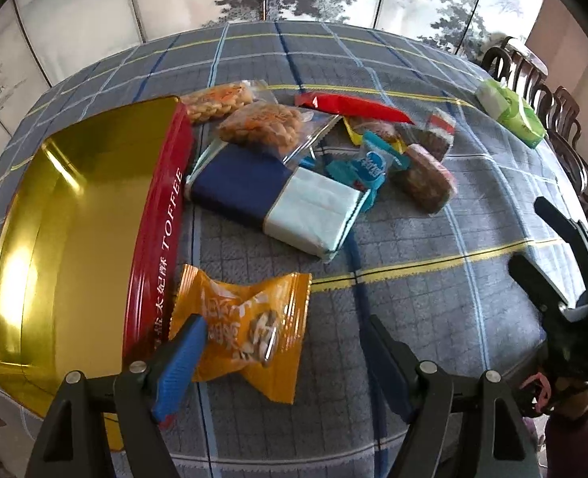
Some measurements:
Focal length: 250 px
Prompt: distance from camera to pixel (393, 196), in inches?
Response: 7.2 inches.

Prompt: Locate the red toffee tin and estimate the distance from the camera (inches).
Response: (159, 221), 4.8 inches

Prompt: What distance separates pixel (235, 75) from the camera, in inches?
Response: 9.8 inches.

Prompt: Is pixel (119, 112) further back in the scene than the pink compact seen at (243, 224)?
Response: Not visible.

